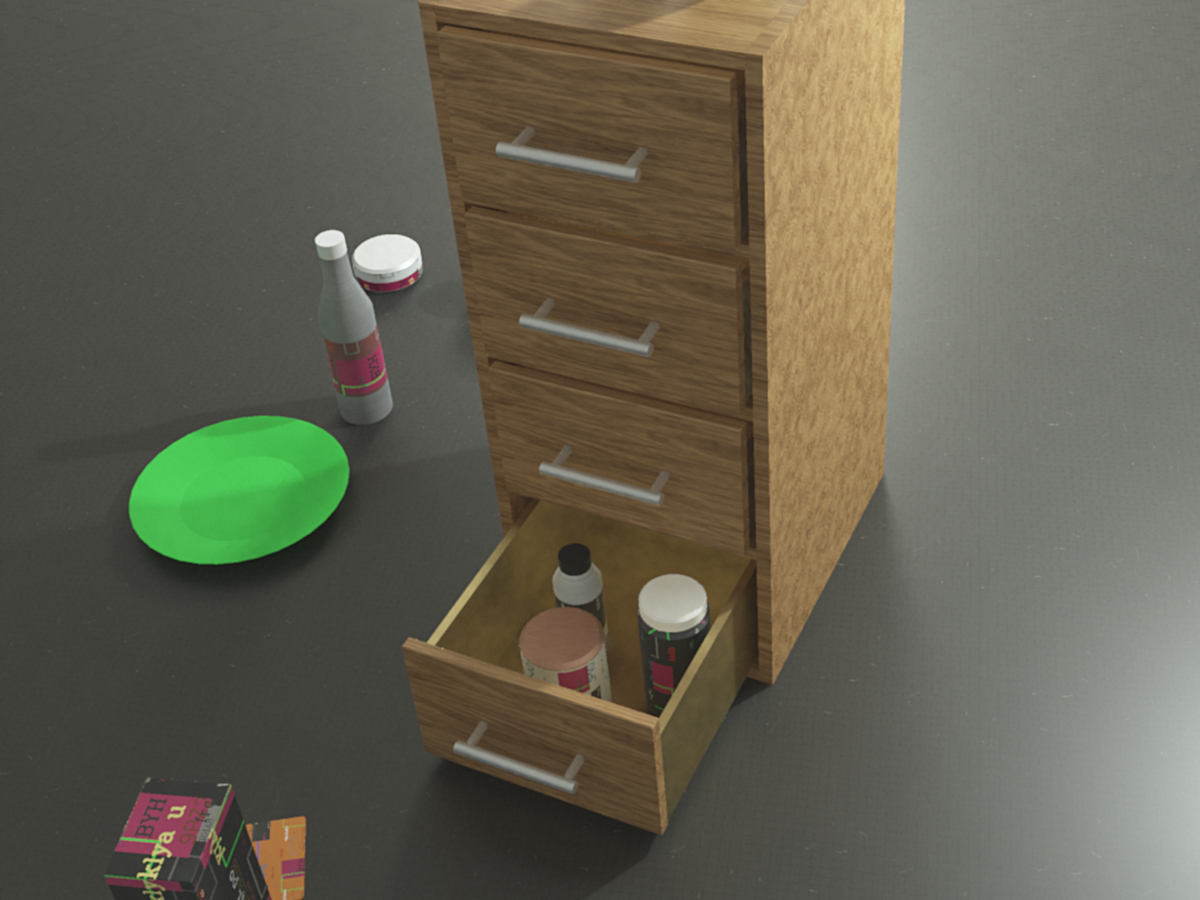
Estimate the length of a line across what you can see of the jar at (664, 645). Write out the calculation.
Actual span ≈ 5.6 cm
Edge pixels: (640, 648), (702, 642)
Apparent span = sqrt((702 - 640)^2 + (648 - 642)^2) = 62 px
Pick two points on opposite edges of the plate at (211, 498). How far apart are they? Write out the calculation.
Actual span ≈ 23.4 cm
Edge pixels: (133, 525), (344, 454)
Apparent span = sqrt((344 - 133)^2 + (525 - 454)^2) = 223 px
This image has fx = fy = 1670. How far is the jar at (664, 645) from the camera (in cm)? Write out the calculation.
Distance from the camera = focal length * actual span / apparent span = 1670 * 5.6 / 62 = 150.8 cm
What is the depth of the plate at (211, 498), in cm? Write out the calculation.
Distance from the camera = focal length * actual span / apparent span = 1670 * 23.4 / 223 = 175.2 cm
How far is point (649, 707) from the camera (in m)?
1.508
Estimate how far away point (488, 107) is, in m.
1.254
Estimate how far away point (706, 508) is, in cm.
142.3
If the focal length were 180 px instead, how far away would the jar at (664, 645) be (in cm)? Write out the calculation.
Distance from the camera = focal length * actual span / apparent span = 180 * 5.6 / 62 = 16.3 cm
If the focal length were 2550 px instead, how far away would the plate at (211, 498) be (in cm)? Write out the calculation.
Distance from the camera = focal length * actual span / apparent span = 2550 * 23.4 / 223 = 267.6 cm
